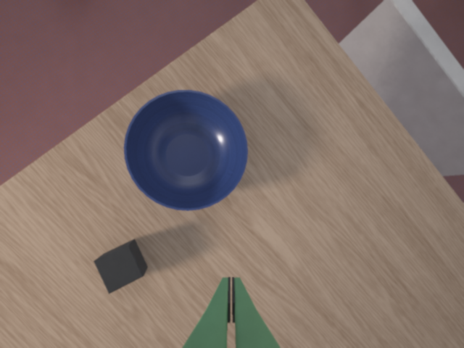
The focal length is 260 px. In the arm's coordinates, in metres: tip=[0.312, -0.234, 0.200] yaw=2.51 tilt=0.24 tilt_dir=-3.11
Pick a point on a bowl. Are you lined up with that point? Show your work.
Bowl: pixel (185, 150)
Where the gripper would land: (201, 231)
Gap right in the image ~ -0.026 m
Gap up in the image ~ 0.126 m
Image right, in the arm's axes = (cos(yaw), sin(yaw)) = (cos(2.51), sin(2.51)) = (-0.807, 0.590)
Image up, in the arm's axes = (-sin(yaw), cos(yaw)) = (-0.590, -0.807)
Move = gap right * image right + gap up * image up = -0.026 * (-0.807, 0.590) + 0.126 * (-0.590, -0.807) = (-0.053, -0.117) m
New position = tip + move = (0.312, -0.234) + (-0.053, -0.117) = (0.259, -0.351) m
Length of the move = sqrt((-0.053)**2 + (-0.117)**2) = 0.128 m
Lined up (within 0.02 m)? 0.128 >= 0.02, so no
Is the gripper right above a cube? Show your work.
Cube: pixel (121, 266)
Where the gripper would land: (201, 231)
Gap right in the image ~ -0.106 m
Gap up in the image ~ -0.035 m
Image right, in the arm's axes = (cos(yaw), sin(yaw)) = (cos(2.51), sin(2.51)) = (-0.807, 0.590)
Image up, in the arm's axes = (-sin(yaw), cos(yaw)) = (-0.590, -0.807)
Move = gap right * image right + gap up * image up = -0.106 * (-0.807, 0.590) + (-0.035) * (-0.590, -0.807) = (0.106, -0.034) m
New position = tip + move = (0.312, -0.234) + (0.106, -0.034) = (0.418, -0.268) m
Length of the move = sqrt(0.106**2 + (-0.034)**2) = 0.111 m
Lined up (within 0.02 m)? 0.111 >= 0.02, so no
